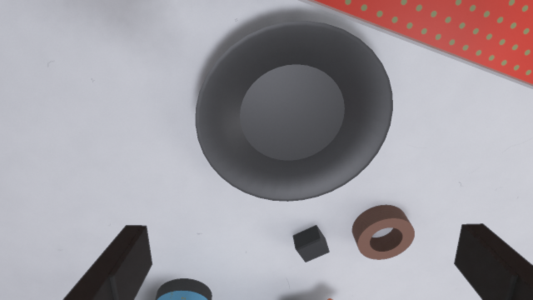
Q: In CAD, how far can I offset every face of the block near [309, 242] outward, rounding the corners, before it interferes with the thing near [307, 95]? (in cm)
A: 5
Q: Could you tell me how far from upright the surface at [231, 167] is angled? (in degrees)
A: 65
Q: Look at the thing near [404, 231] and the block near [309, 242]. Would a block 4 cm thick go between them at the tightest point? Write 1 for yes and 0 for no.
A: 0
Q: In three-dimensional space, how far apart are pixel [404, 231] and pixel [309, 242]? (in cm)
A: 9
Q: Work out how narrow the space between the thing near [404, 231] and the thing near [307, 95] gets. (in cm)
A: 6
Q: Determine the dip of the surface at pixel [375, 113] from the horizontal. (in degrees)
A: 25
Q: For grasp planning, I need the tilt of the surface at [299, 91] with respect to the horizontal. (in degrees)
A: 0
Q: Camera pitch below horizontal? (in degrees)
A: 58
